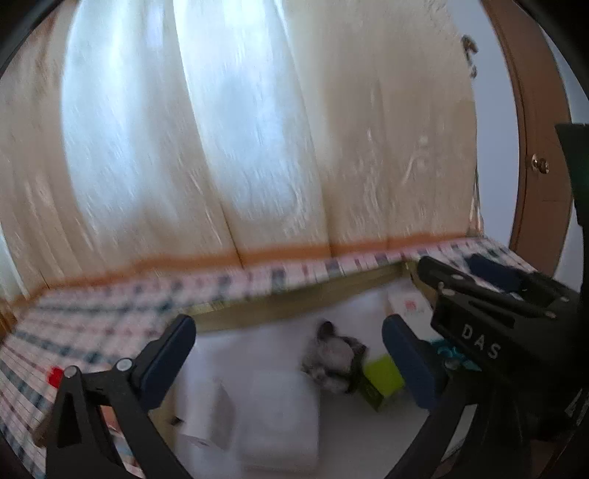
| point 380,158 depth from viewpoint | 11.5 inches. |
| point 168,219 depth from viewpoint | 12.7 inches. |
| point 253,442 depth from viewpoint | 4.7 inches. |
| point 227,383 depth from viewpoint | 6.7 inches. |
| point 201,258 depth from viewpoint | 14.0 inches. |
